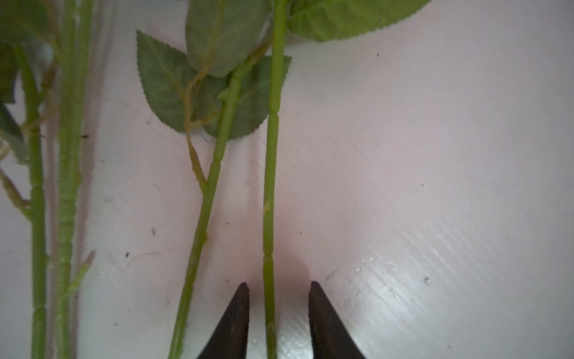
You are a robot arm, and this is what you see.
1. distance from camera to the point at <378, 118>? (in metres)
0.098 m
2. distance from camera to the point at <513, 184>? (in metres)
0.093 m
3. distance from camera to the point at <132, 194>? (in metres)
0.104 m
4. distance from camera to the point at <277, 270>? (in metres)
0.099 m
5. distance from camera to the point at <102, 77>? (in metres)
0.106 m
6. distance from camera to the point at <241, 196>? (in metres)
0.101 m
